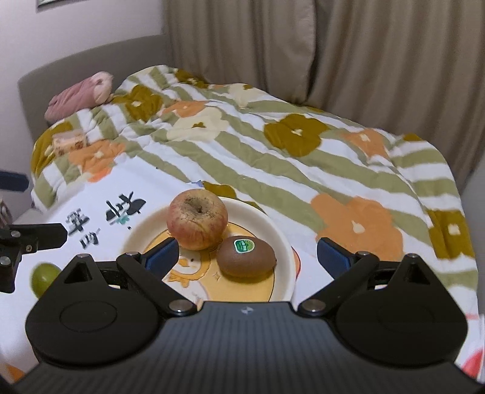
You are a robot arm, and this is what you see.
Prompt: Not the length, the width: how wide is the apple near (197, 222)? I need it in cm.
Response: 6.9 centimetres

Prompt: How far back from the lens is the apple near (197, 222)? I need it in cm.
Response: 23.1 centimetres

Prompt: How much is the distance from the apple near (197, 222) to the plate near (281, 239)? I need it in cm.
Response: 9.6 centimetres

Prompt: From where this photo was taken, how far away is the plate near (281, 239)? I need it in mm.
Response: 252 millimetres

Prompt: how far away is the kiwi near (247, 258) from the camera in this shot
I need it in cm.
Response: 22.5 centimetres

